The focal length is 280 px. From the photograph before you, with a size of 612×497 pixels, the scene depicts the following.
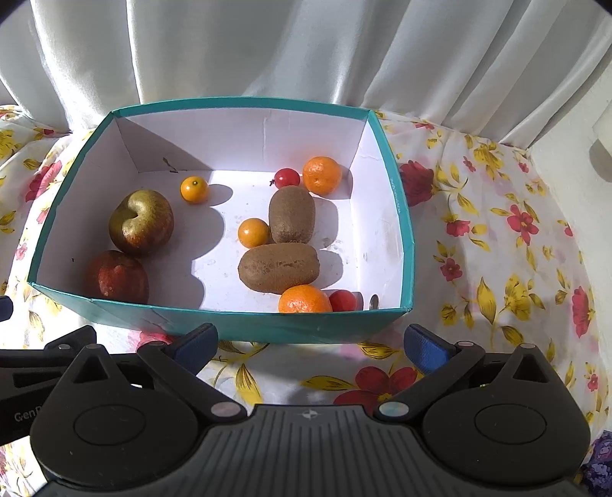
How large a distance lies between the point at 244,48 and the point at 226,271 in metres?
0.300

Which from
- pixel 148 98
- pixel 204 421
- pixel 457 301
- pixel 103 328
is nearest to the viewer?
pixel 204 421

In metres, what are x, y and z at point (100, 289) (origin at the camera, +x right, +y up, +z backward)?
(-0.176, -0.027, -0.192)

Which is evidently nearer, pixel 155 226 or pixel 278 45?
pixel 155 226

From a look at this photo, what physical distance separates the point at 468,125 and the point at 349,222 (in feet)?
1.129

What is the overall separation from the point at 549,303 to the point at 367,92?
430mm

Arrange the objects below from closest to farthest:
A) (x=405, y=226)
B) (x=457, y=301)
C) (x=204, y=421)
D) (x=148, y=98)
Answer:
1. (x=204, y=421)
2. (x=405, y=226)
3. (x=457, y=301)
4. (x=148, y=98)

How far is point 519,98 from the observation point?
0.352 meters

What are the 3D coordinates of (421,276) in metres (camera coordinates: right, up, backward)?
(0.126, -0.021, -0.303)

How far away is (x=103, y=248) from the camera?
0.258 meters

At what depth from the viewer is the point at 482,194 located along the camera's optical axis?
0.377 meters

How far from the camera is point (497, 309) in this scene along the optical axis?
0.977 ft

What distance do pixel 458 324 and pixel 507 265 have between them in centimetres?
13.4

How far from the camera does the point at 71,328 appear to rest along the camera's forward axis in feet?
0.734

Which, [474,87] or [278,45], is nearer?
[278,45]

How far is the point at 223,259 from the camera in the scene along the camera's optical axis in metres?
0.284

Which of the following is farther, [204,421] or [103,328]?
[103,328]

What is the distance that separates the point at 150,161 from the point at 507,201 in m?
0.538

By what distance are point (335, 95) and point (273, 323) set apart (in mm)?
367

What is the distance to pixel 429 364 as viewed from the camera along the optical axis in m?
0.100

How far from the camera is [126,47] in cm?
24.5

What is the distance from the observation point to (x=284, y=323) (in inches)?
7.14

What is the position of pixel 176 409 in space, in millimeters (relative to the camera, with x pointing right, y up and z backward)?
(-29, -33, -51)
